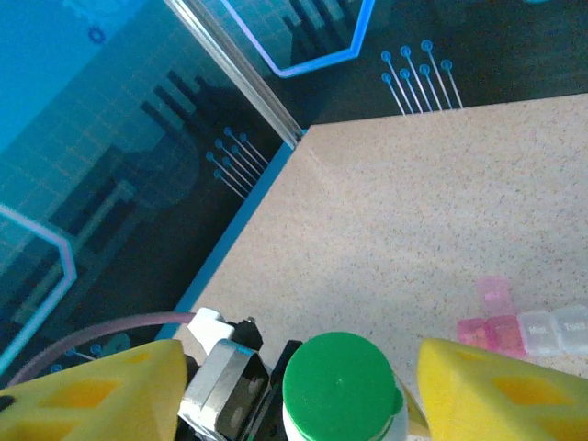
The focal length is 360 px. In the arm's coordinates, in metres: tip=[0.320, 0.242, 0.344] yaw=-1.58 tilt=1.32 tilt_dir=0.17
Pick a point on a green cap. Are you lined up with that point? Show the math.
Green cap: pixel (345, 388)
Where the gripper would land if lowered vertically: (372, 405)
Offset right in the picture ≈ -0.008 m
Offset up in the picture ≈ 0.006 m
Picture right, in the arm's axes = (cos(yaw), sin(yaw)) = (cos(-1.58), sin(-1.58)) = (-0.009, -1.000)
Picture up, in the arm's axes = (-sin(yaw), cos(yaw)) = (1.000, -0.009)
Move = offset right · picture right + offset up · picture up = -0.008 · (-0.009, -1.000) + 0.006 · (1.000, -0.009) = (0.006, 0.008) m
New position = tip + move = (0.320, 0.242) + (0.006, 0.008) = (0.326, 0.250) m
Length of the move = √(0.006² + 0.008²) = 0.010 m
Lined up (within 0.02 m)? 0.010 < 0.02, so yes
